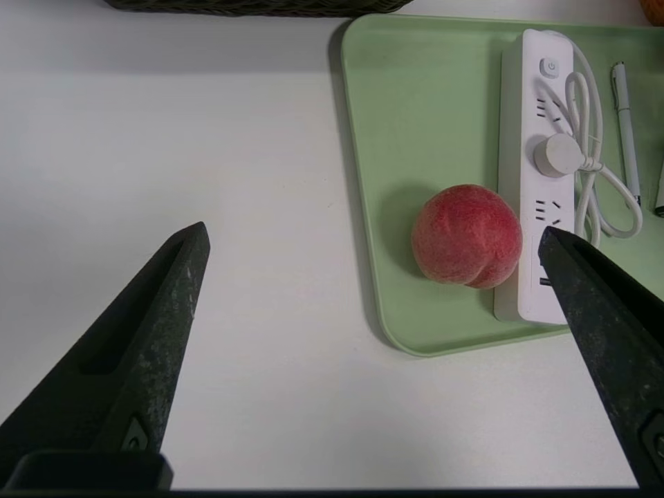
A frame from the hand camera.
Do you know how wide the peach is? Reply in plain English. Approximately 2.7 inches.
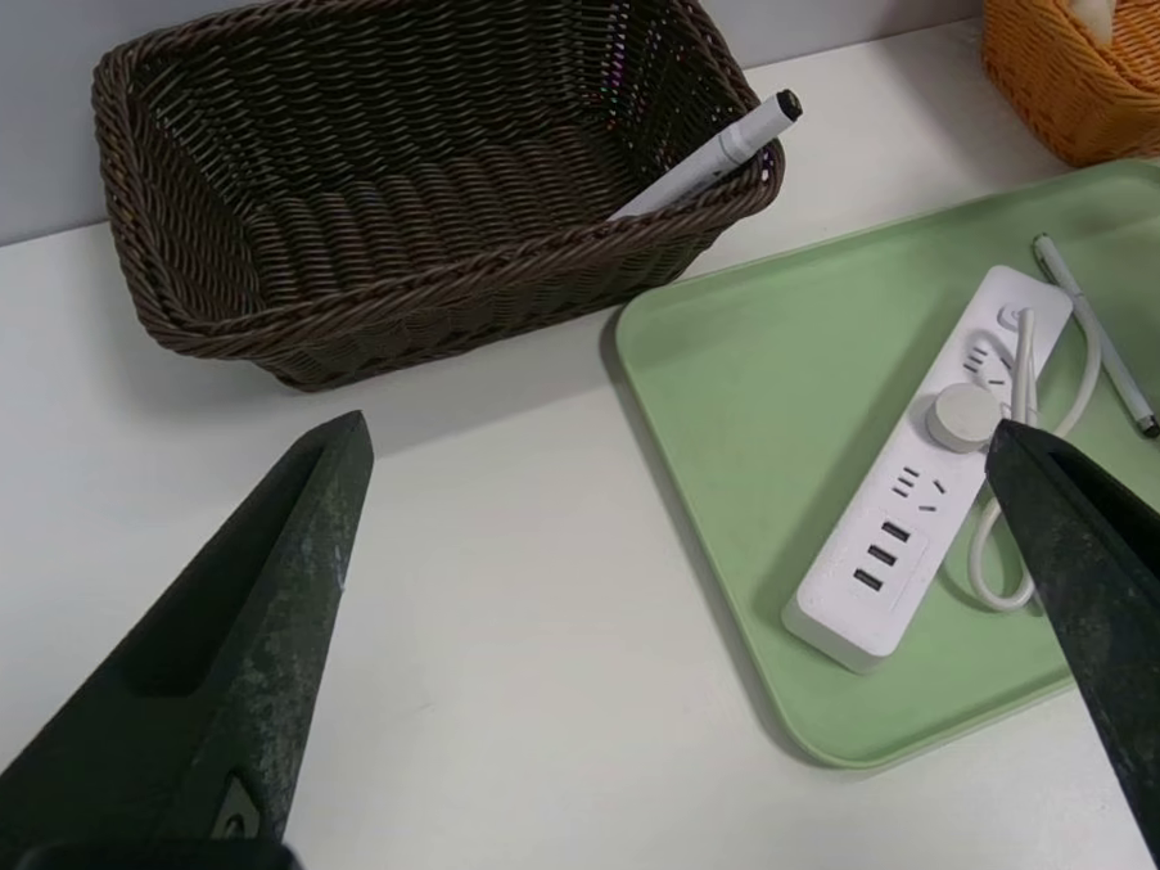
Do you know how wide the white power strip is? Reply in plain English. Approximately 1.9 inches.
